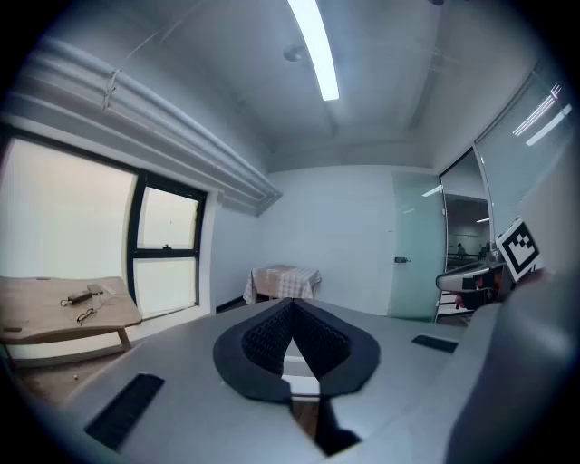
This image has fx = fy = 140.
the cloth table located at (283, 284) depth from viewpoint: 1.59 m
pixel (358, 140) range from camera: 2.08 m
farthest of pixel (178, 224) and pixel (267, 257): Pixel (267, 257)
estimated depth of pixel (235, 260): 2.10 m
